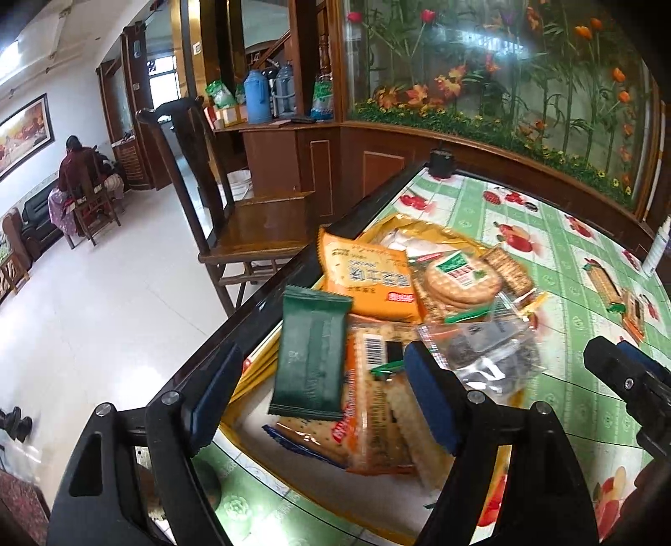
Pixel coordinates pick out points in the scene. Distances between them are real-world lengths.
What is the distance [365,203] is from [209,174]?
0.656 m

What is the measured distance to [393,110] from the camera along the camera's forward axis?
1068 mm

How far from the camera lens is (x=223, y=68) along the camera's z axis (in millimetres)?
1342

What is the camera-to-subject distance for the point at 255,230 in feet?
2.886

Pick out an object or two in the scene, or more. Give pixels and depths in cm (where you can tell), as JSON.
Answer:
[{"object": "wooden chair", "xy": [251, 227], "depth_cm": 89.8}, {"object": "orange cracker packet", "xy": [373, 424], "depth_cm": 13.4}, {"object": "white bottle", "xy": [656, 248]}, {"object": "dark green packet", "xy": [312, 357], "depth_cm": 16.7}, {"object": "person", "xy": [79, 167]}, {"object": "yellow tray", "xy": [389, 224], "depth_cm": 29.1}]

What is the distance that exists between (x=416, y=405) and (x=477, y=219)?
36.7cm

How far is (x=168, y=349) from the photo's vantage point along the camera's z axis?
106.1cm

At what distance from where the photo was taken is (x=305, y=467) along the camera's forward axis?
14.1cm

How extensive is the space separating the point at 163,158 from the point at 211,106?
124.8cm

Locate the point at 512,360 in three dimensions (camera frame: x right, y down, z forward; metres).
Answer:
(0.121, 0.054, 0.126)

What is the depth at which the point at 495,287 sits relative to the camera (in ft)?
0.609

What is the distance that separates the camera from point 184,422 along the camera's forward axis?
2.41 inches

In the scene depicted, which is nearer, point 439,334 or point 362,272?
point 439,334

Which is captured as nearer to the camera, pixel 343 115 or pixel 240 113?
pixel 343 115

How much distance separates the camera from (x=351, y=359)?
0.542ft

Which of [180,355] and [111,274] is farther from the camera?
[111,274]

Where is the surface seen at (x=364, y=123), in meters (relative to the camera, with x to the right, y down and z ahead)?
(0.213, -0.777, 1.153)

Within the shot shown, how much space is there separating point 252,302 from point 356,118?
1.289m
